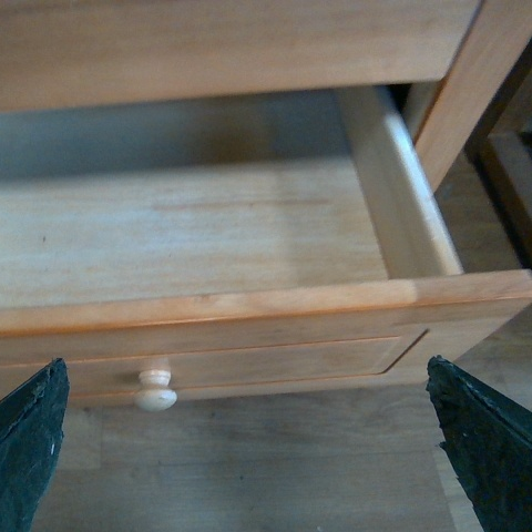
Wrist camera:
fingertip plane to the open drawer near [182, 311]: 9.0cm
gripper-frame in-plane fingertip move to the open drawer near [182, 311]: 1.8cm left, 4.7cm down
